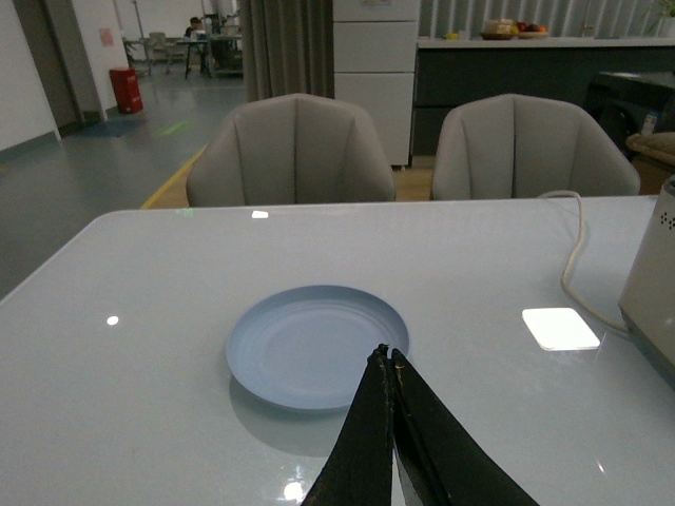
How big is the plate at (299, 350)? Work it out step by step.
Actual span ≈ 19.4 cm
Edges: (226, 347), (407, 347)
Span in the image = 407 - 226 = 181 px
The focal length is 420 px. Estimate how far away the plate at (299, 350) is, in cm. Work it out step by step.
Depth = focal length · actual span / span in the image = 420 · 19.4 / 181 = 45.0 cm
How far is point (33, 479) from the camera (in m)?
0.351
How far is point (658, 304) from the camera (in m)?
0.431
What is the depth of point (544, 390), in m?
0.417
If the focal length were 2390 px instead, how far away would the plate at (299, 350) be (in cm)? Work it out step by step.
Depth = focal length · actual span / span in the image = 2390 · 19.4 / 181 = 256.2 cm
